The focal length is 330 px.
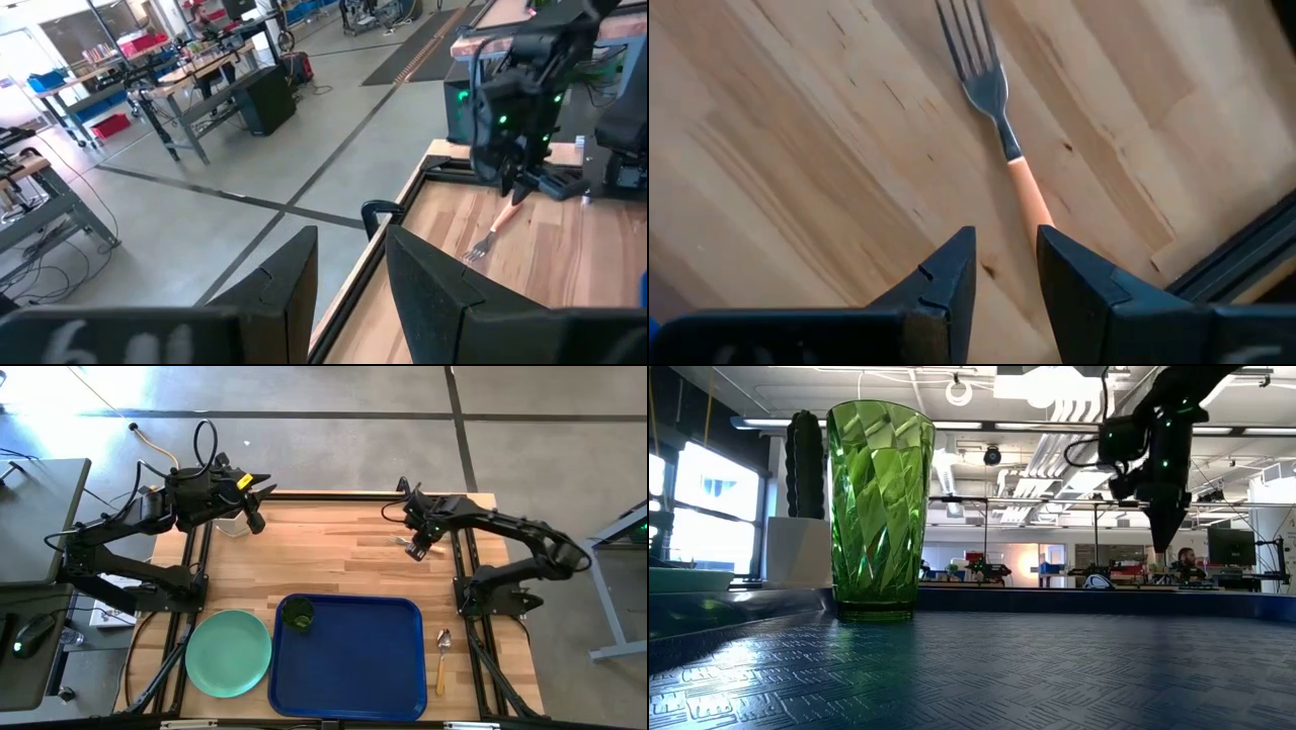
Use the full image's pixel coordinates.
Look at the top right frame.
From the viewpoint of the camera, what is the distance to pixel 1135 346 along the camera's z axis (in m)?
0.053

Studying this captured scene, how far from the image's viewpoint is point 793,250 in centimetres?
18.9

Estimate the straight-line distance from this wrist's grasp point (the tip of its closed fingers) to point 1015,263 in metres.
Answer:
0.106

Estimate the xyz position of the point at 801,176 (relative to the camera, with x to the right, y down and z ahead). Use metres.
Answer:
(-0.098, -0.004, 0.182)

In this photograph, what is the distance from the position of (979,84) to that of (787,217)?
5.19 inches

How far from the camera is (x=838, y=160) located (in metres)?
0.183

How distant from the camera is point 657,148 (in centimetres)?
17.0

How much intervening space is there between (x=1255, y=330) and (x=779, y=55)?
20.7cm

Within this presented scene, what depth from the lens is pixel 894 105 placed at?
0.182 m

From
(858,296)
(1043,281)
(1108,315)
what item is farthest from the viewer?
(858,296)

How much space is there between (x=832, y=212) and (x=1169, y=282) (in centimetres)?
22.5

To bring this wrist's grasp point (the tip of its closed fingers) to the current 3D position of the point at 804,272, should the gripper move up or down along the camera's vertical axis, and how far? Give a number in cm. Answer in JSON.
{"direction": "down", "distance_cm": 3.4}

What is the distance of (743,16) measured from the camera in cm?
16.4

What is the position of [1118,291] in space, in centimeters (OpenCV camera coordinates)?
(2.8, 2.1, 6.5)

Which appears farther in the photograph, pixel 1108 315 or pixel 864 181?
pixel 864 181

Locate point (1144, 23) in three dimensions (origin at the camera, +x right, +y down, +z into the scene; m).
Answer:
(0.097, -0.094, 0.191)

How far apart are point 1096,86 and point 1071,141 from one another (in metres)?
0.035

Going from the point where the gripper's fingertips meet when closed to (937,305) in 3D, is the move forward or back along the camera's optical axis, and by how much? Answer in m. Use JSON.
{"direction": "back", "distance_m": 0.051}

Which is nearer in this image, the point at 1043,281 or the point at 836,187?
the point at 1043,281

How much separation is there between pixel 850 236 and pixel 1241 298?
0.260 metres

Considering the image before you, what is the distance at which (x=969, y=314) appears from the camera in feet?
0.291

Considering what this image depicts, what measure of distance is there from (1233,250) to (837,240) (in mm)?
256

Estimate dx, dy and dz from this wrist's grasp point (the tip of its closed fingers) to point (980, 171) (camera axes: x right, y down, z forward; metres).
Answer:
(-0.009, -0.026, 0.086)

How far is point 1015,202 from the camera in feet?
0.661

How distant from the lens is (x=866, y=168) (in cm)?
18.6

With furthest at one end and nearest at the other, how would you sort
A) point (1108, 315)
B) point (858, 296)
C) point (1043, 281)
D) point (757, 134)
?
point (858, 296)
point (757, 134)
point (1043, 281)
point (1108, 315)
